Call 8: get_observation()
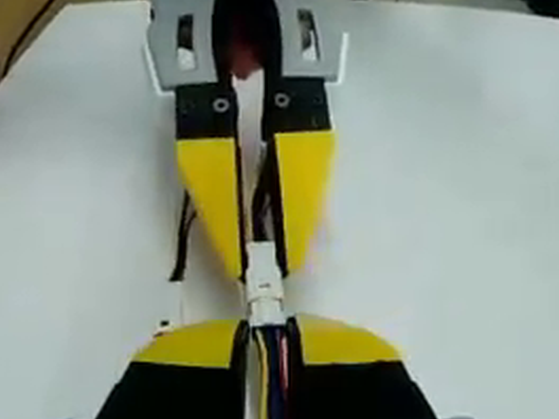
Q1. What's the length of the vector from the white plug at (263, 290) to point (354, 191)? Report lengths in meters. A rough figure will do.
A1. The distance from the white plug at (263, 290) to point (354, 191) is 0.11 m.

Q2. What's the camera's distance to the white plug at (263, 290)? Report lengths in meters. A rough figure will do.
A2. The depth at the white plug at (263, 290) is 0.14 m.

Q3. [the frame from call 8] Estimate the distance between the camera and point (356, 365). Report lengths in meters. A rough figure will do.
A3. The camera is separated from point (356, 365) by 0.09 m.

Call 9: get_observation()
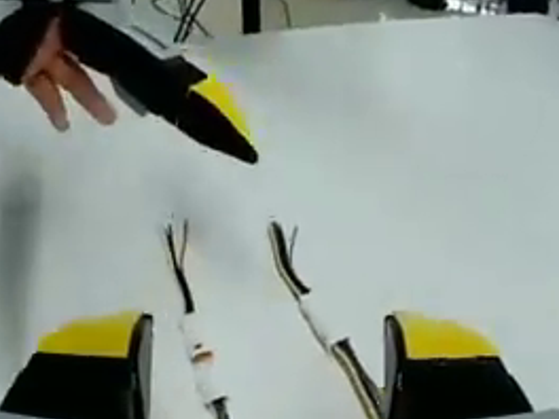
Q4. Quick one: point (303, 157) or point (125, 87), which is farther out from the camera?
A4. From the camera's viewpoint, the farther of point (125, 87) and point (303, 157) is point (303, 157).

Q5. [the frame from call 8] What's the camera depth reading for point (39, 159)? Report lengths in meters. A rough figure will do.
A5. Point (39, 159) sits 0.24 m from the camera.

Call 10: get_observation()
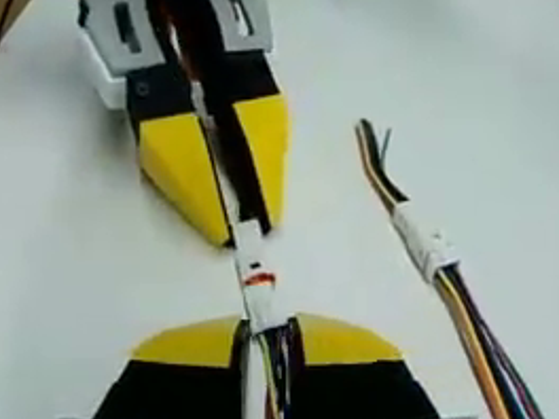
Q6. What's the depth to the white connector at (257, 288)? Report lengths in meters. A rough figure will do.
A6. The distance between the lens and the white connector at (257, 288) is 0.14 m.

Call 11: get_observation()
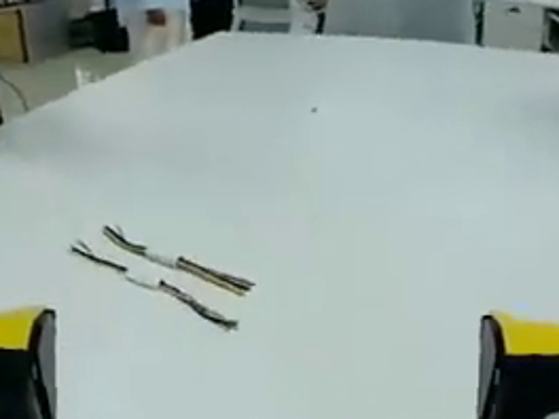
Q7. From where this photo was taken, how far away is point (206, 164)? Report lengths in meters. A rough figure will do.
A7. From the lens, point (206, 164) is about 0.52 m away.

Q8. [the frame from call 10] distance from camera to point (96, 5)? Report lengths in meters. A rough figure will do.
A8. The depth of point (96, 5) is 0.15 m.

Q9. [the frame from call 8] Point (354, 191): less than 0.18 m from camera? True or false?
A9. False.

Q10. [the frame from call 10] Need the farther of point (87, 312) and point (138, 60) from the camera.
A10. Comparing how far point (87, 312) and point (138, 60) are from the camera, the farther is point (138, 60).

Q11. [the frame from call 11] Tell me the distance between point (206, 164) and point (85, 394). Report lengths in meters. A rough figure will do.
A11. The direct distance between point (206, 164) and point (85, 394) works out to 0.33 m.

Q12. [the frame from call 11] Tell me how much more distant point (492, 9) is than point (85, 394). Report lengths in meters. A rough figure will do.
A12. The additional distance from the camera to point (492, 9), beyond point (85, 394), is 2.20 m.

